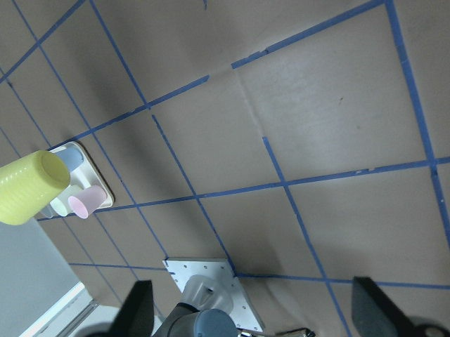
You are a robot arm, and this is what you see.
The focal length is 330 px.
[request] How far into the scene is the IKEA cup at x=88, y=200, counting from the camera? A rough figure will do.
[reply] 91 cm
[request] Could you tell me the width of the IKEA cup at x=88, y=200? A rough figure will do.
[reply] 6 cm
